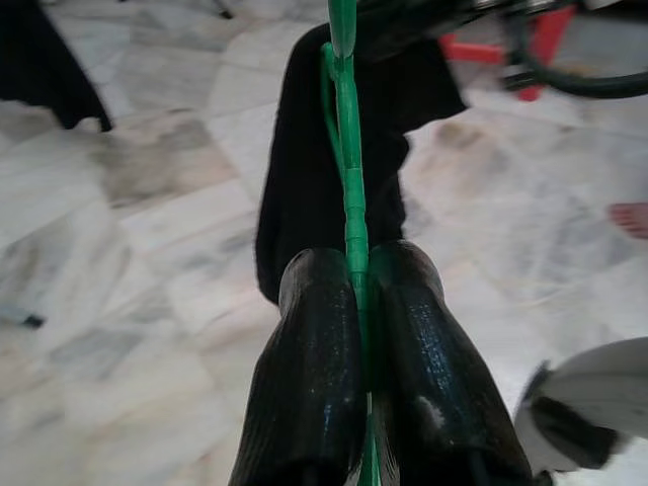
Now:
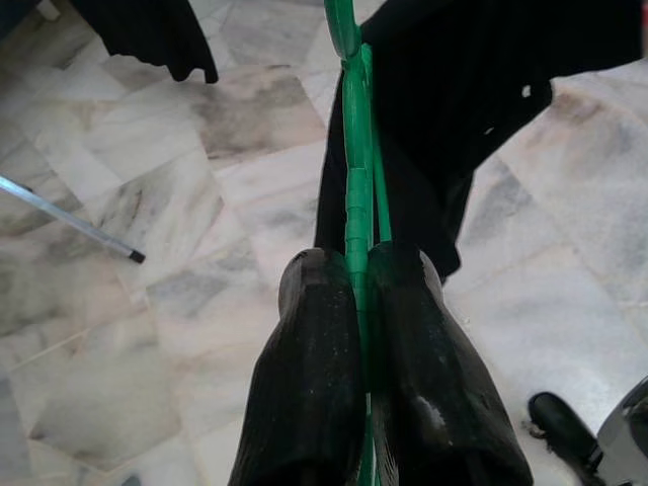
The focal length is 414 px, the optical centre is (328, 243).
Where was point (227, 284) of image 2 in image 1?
[141, 337]
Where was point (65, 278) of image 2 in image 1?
out of view
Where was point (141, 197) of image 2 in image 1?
[36, 255]
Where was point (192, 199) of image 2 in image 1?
[96, 252]
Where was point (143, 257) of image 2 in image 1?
[41, 321]
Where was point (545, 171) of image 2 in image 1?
[440, 193]
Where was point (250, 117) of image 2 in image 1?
[154, 163]
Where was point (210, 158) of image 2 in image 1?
[113, 207]
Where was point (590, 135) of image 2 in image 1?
[474, 158]
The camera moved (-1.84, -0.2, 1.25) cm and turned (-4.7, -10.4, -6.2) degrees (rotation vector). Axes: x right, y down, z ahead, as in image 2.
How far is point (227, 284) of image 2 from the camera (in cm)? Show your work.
Match in image 1: (141, 337)
Lens distortion: small
Corrected for the turn = (141, 337) rotated by (4.7, 10.4, 6.2) degrees = (221, 282)
Disparity in x = 221 - 227 = -6 px, too small to triangulate
Depth by eye: about 92.4 cm
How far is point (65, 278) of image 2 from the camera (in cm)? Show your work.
Match in image 1: out of view, so can't triangulate
Depth by eye: about 99.2 cm
